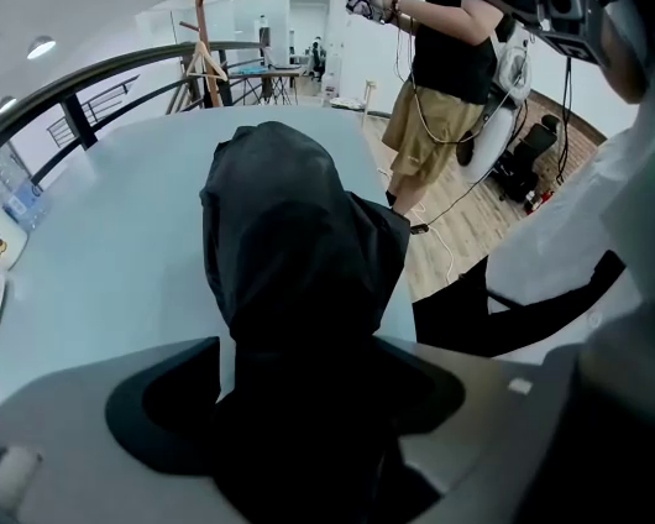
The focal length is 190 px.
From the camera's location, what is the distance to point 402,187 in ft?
2.942

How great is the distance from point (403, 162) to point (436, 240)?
59.0 cm

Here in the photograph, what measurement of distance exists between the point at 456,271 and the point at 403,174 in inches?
25.48

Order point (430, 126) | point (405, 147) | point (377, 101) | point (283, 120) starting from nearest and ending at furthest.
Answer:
1. point (283, 120)
2. point (430, 126)
3. point (405, 147)
4. point (377, 101)

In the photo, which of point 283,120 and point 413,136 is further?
point 413,136

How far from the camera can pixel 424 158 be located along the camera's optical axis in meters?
0.699

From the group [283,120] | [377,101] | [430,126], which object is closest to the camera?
[283,120]

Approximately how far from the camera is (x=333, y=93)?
2726 mm

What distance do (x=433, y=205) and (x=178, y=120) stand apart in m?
1.506

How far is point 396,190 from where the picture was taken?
94.9 cm

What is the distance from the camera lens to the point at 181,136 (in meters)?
0.251

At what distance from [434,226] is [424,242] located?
7.33 inches

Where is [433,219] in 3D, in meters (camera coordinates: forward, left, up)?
(1.206, -0.729, 0.280)

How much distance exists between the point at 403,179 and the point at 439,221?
53.9 centimetres

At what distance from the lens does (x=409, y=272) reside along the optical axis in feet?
3.222

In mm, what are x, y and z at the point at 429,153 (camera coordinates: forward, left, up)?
(675, -438, 437)

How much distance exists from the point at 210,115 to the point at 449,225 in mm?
1433

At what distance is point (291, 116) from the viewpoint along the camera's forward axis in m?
0.326

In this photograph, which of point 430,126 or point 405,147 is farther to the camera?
point 405,147

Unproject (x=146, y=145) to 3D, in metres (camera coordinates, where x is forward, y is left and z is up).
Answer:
(0.230, 0.364, 0.240)

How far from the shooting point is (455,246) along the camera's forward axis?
1.118m

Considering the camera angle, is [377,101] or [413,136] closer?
[413,136]

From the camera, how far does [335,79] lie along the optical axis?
2.598m
